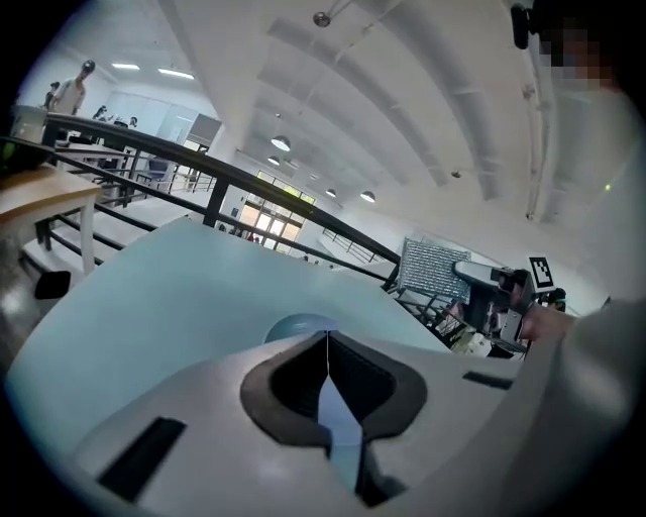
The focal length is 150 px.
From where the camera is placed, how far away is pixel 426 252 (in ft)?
0.770

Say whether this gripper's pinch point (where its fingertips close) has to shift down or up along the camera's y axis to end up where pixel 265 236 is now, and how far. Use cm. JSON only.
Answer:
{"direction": "up", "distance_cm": 15.7}

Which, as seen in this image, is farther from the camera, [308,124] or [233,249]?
[308,124]

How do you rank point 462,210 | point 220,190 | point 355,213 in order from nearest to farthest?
point 220,190 → point 462,210 → point 355,213

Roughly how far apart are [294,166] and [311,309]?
7.433 metres

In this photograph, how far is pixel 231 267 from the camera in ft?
1.293

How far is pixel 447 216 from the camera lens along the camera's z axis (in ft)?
12.966

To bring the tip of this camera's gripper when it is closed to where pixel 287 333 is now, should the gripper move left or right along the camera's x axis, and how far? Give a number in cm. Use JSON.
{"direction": "left", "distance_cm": 8.1}

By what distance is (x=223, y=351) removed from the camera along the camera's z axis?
18.3cm

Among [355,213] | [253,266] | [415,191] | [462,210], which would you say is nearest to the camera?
[253,266]

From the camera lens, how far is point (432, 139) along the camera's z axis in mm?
2602

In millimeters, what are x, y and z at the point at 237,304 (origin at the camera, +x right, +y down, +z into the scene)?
(-186, 102, 289)

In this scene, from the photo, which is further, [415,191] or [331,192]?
[331,192]

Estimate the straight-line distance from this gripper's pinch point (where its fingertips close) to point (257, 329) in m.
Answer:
0.220

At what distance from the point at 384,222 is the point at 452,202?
2.582m

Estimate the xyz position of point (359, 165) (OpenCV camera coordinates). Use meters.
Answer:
(1.292, -3.451, 5.192)

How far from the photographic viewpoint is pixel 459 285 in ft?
0.668

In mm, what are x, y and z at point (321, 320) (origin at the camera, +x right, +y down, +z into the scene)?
(-9, 148, 336)

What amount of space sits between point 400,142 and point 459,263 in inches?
184.91

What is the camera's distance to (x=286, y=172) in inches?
256.05

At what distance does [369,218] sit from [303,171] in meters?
3.813

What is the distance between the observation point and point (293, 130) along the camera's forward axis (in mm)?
4430

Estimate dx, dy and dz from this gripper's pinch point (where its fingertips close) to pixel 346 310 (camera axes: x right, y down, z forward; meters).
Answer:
(0.067, 0.138, 0.409)

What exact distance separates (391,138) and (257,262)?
15.357ft

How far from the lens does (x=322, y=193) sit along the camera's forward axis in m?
7.138

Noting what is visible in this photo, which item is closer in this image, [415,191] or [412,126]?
[412,126]

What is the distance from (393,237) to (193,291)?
231.68 inches
